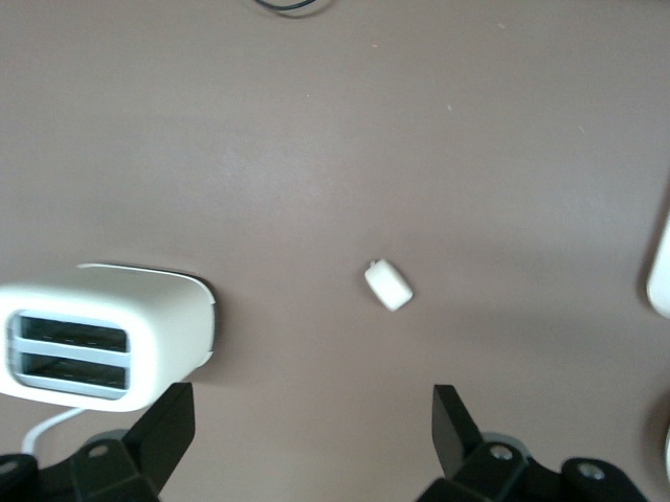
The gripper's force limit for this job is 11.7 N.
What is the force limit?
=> It's 11.7 N.
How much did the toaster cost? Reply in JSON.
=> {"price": null, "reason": "can't tell from the photo"}
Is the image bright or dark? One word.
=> Bright
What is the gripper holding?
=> The gripper isn't holding anything.
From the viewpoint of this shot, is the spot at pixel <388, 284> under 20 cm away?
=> No.
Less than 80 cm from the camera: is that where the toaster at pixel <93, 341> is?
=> Yes.
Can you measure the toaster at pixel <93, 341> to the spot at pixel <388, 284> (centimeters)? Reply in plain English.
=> That's roughly 35.1 cm.
